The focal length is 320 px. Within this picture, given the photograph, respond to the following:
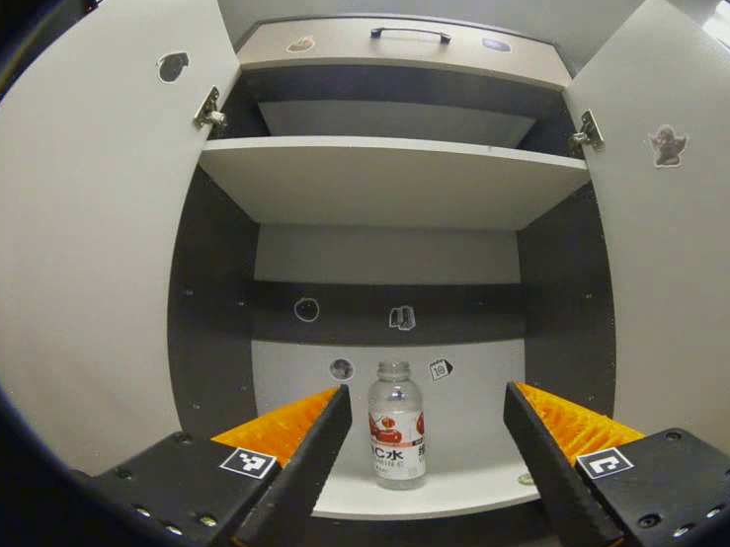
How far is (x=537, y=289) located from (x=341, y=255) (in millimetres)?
322

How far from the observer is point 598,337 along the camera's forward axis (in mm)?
288

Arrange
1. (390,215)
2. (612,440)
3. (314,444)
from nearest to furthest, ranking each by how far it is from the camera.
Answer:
1. (612,440)
2. (314,444)
3. (390,215)

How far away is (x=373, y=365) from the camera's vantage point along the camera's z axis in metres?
0.50

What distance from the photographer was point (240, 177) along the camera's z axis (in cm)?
34.8

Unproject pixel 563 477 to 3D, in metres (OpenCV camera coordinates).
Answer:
(0.051, 0.070, 0.060)

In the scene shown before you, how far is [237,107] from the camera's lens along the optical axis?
33.3 centimetres

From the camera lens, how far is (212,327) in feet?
1.20

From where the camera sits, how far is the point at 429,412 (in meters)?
0.49

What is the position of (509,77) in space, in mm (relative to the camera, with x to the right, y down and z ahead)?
(173, -293, 312)

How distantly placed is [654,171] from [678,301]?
0.14 meters

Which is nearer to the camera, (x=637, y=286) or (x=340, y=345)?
(x=637, y=286)

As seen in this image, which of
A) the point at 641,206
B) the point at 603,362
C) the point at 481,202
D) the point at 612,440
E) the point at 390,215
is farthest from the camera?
the point at 390,215

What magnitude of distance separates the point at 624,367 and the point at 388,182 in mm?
357

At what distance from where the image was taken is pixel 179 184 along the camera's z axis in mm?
251

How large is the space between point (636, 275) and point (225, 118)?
47.8 centimetres

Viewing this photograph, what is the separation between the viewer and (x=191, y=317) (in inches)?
12.12

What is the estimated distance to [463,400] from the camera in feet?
1.60

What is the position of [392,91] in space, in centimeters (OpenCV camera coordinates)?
(2.4, -27.9, 36.9)

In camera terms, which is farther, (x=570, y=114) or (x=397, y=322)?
(x=397, y=322)

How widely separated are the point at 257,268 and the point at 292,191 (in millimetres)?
189

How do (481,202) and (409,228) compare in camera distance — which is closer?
(481,202)

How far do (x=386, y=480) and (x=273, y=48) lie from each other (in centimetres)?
63.4
